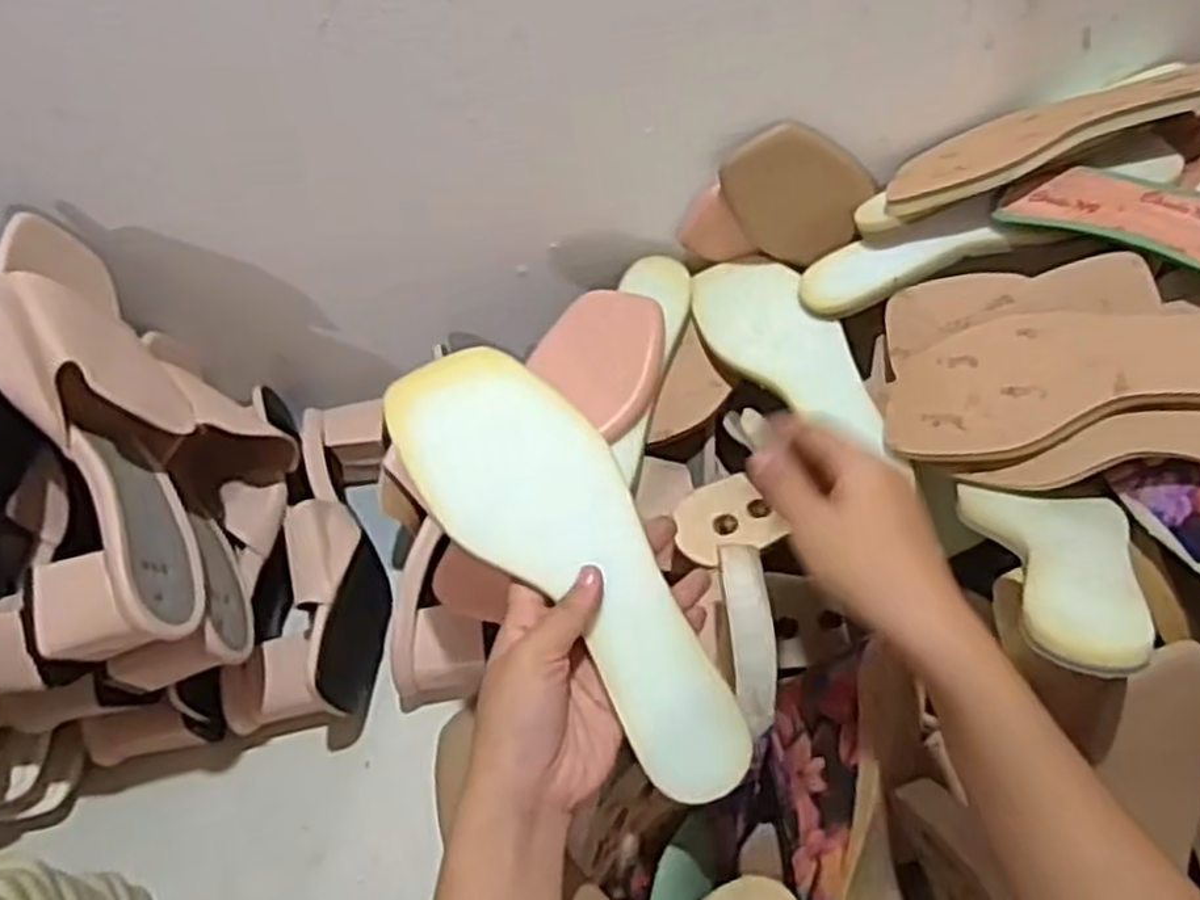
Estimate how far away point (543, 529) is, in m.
0.438
